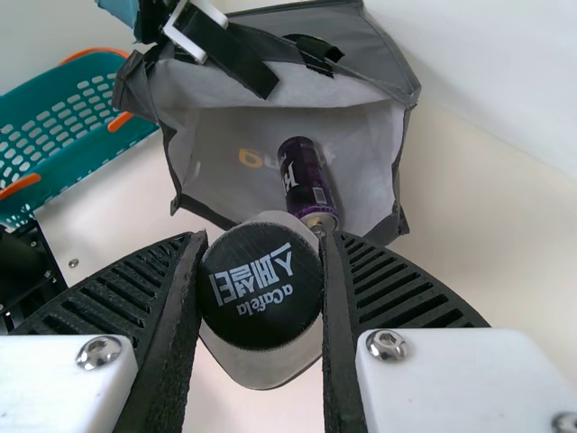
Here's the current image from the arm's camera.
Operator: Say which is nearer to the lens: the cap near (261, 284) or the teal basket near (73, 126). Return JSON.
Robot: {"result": "cap"}
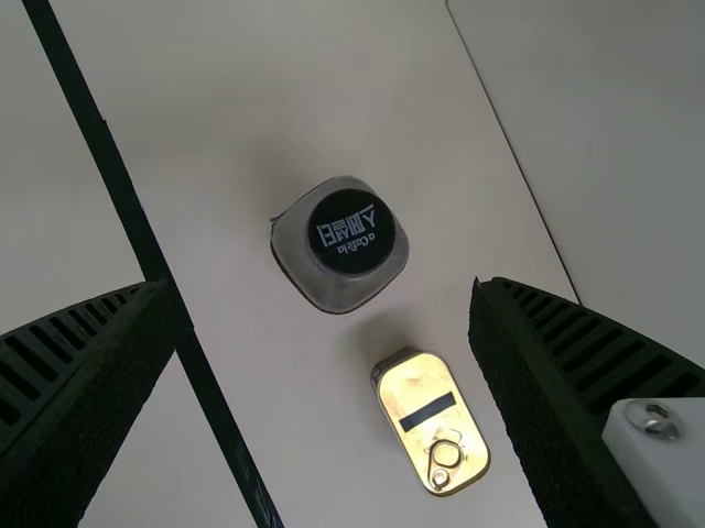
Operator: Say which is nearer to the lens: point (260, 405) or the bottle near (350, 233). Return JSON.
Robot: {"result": "bottle near (350, 233)"}
